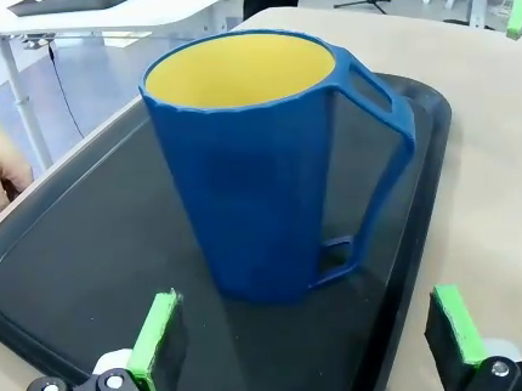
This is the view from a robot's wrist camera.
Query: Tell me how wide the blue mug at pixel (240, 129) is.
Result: around 9.8 cm
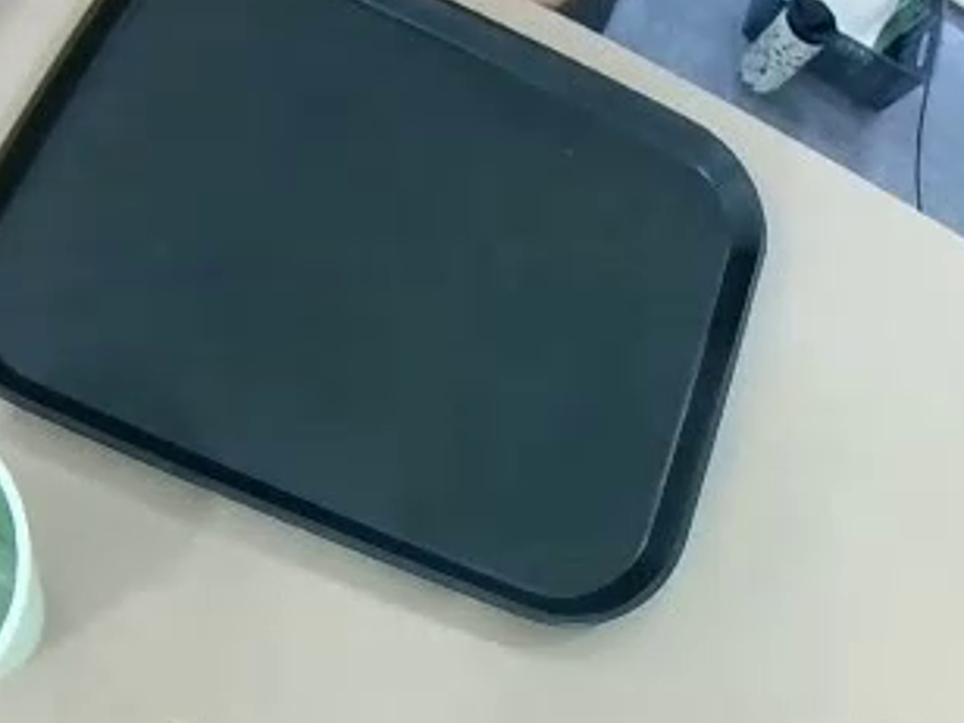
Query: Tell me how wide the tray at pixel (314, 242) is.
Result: around 34.6 cm
